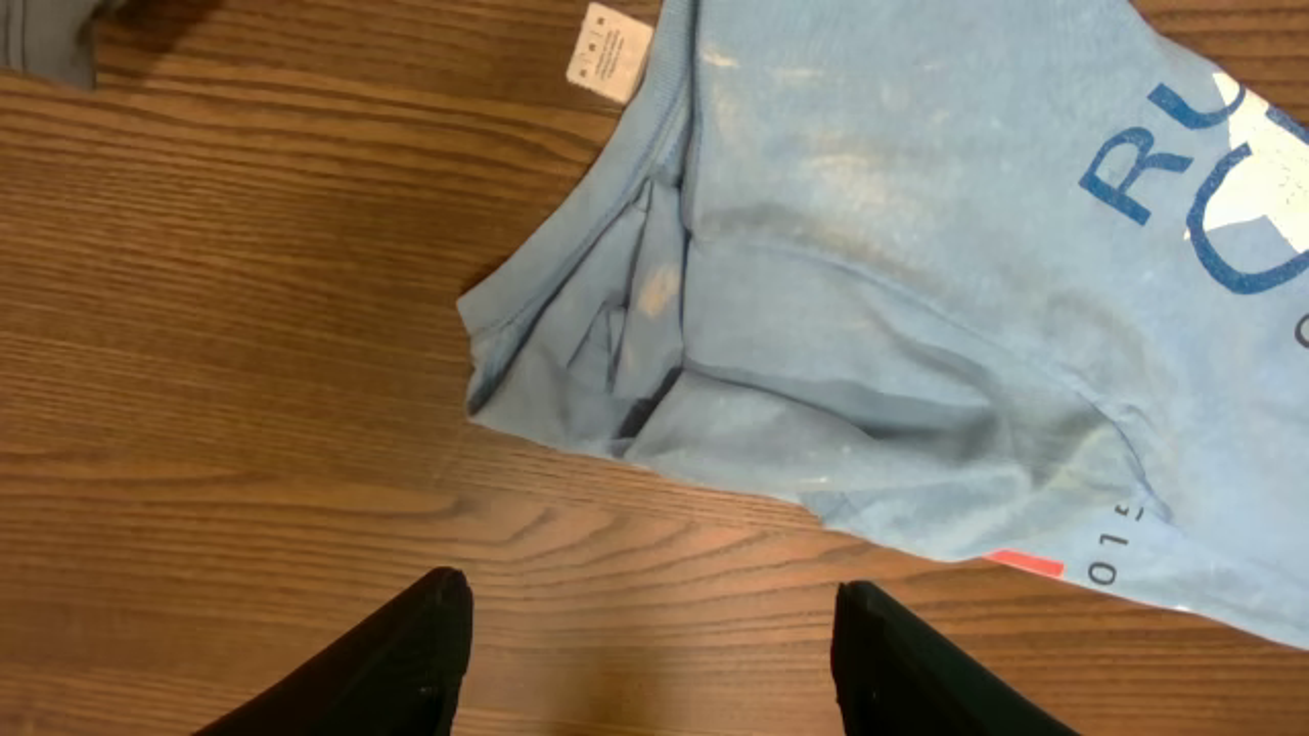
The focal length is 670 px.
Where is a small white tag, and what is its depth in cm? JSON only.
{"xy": [606, 64], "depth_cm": 22.8}
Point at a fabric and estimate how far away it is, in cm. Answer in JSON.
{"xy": [903, 297], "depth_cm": 25.7}
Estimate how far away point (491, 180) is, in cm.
24.2
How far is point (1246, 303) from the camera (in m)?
0.26
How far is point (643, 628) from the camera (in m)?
0.31
